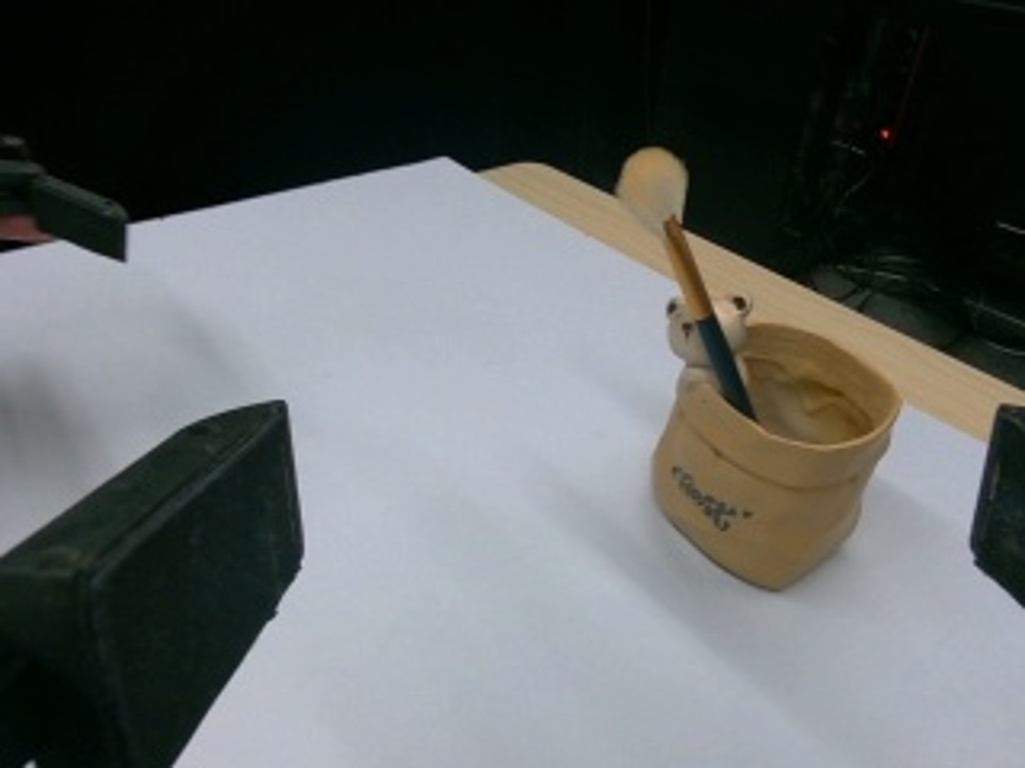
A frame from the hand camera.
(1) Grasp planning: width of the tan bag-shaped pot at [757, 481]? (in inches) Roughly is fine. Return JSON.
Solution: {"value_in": 3}
